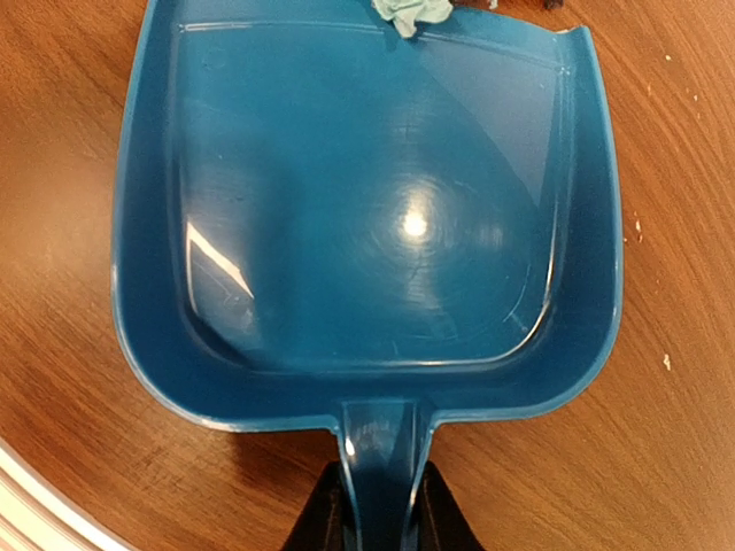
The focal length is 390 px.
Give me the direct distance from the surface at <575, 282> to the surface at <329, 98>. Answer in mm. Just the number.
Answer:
81
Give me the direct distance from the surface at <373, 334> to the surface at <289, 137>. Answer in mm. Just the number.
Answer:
54
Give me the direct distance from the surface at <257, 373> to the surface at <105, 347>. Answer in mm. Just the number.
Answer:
46
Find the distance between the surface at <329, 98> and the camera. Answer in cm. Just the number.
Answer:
9.1
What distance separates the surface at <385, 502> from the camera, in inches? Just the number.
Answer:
2.9
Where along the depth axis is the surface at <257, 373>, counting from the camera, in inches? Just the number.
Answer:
3.7
